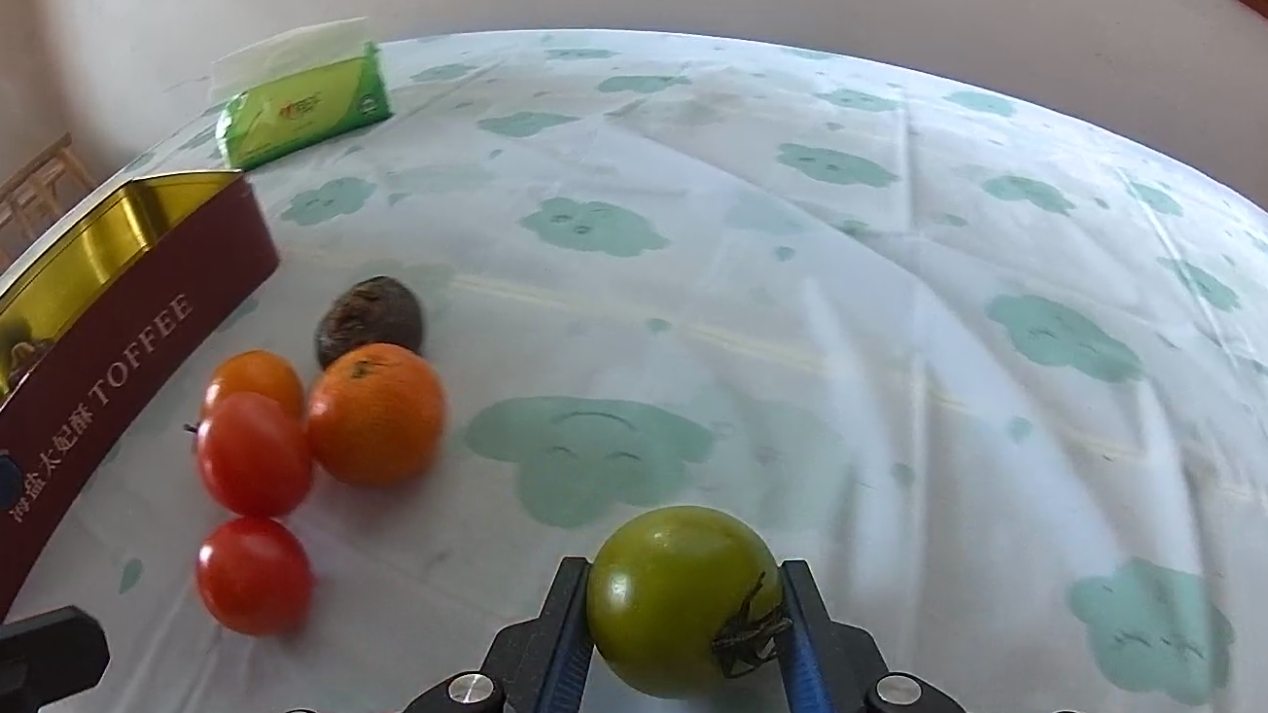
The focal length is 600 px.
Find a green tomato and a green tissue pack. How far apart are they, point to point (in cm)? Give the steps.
Green tomato: at (686, 614), depth ~ 9.7 cm
Green tissue pack: at (302, 88), depth ~ 31.4 cm
Offset in the image plane ~ 37.9 cm
Depth offset = 31.4 - 9.7 = 21.7 cm
Distance = sqrt(offset in the image plane**2 + depth offset**2) = sqrt(37.9**2 + 21.7**2) = 43.7 cm
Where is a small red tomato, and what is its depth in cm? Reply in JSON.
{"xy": [254, 570], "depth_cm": 10.9}
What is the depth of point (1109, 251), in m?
0.252
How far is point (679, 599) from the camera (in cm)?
9.7
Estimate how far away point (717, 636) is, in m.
0.097
